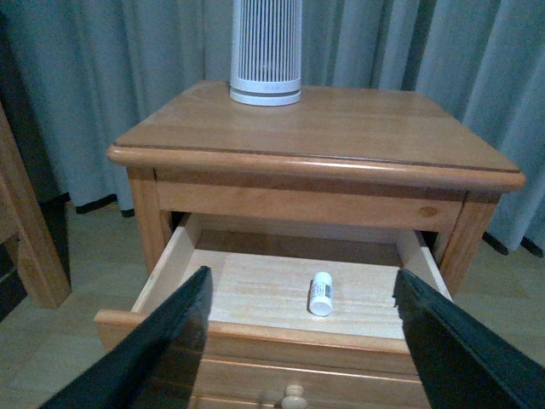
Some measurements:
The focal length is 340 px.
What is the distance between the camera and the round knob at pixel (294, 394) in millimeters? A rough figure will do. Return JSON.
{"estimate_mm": 317}
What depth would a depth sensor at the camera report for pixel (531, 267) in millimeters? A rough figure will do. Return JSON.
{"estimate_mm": 1010}
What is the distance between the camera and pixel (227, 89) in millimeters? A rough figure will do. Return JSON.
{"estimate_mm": 652}
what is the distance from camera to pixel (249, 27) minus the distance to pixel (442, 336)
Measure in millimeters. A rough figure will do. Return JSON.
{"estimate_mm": 420}
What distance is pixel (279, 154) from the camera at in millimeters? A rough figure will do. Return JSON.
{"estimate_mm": 375}
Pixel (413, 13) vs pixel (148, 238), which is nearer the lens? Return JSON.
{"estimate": "pixel (148, 238)"}
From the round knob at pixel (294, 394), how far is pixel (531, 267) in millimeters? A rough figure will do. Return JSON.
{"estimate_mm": 1027}
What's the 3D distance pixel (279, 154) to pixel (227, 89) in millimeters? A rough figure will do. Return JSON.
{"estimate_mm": 339}
